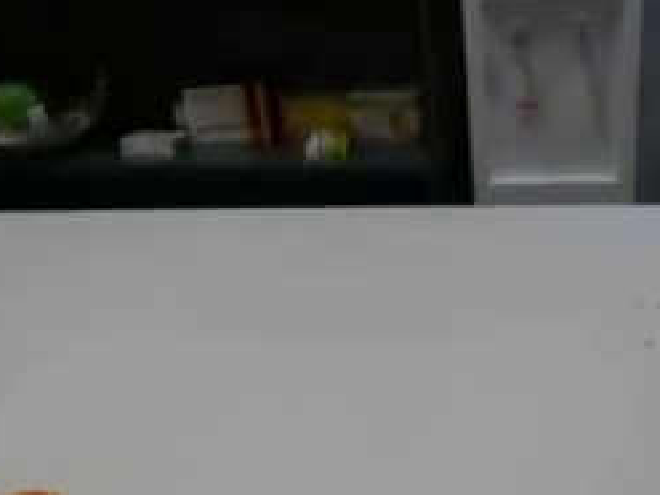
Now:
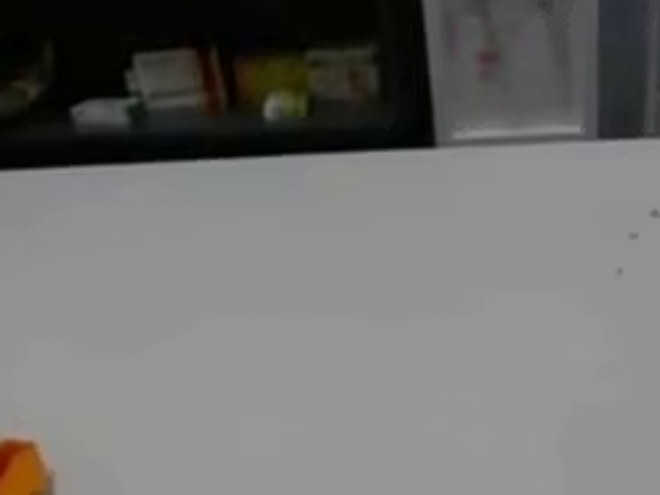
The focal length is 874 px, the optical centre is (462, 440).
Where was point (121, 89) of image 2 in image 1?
[169, 122]
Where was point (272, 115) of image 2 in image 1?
[314, 153]
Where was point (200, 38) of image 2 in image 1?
[247, 77]
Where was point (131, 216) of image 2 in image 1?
[171, 263]
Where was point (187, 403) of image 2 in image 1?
[215, 458]
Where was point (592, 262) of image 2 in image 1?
[620, 331]
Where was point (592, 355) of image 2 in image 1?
[616, 428]
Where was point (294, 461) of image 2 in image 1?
out of view
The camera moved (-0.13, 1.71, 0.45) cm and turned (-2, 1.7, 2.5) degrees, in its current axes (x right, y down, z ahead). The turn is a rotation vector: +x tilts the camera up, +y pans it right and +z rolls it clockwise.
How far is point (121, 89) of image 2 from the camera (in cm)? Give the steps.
In image 1: (169, 122)
Lens distortion: small
With the camera's turn undone = (169, 122) rotated by (2, -1.7, -2.5) degrees = (121, 97)
Parallax in y = 97 - 89 = 8 px, too small to triangulate
Depth by eye ≈ 196.0 cm
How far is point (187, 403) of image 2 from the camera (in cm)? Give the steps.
In image 1: (215, 458)
Lens distortion: small
With the camera's turn undone = (215, 458) rotated by (2, -1.7, -2.5) degrees = (187, 439)
Parallax in y = 439 - 403 = 36 px
Pixels from centre = 439 - 440 = -1 px
Depth = (focal length × move down - pixels from centre × move ahead) / parallax = (874 × 1.71 - (-1) × 0.45) / 36 = (1494.54 - (-0.45)) / 36 = 1494.99 / 36 = 41.5 cm
